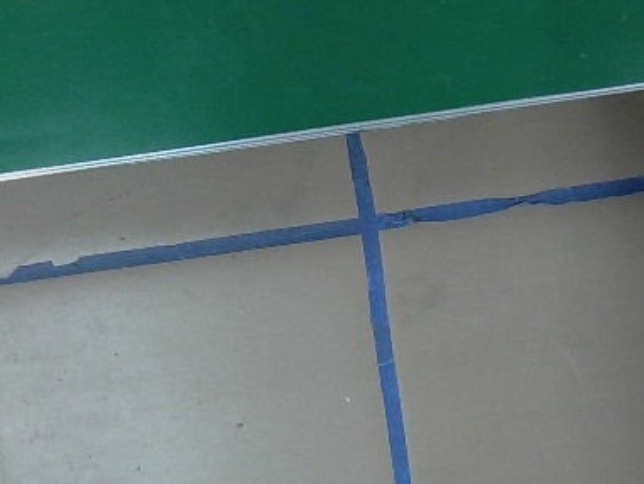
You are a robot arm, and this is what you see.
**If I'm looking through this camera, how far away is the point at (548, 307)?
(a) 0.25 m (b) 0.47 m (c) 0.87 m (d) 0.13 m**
(b)

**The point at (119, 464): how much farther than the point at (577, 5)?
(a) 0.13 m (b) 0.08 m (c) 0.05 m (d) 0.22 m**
(b)

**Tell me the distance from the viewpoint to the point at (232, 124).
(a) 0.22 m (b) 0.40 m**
(b)

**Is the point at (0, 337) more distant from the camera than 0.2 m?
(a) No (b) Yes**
(b)

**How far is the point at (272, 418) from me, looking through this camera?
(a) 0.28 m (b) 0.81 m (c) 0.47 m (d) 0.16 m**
(c)

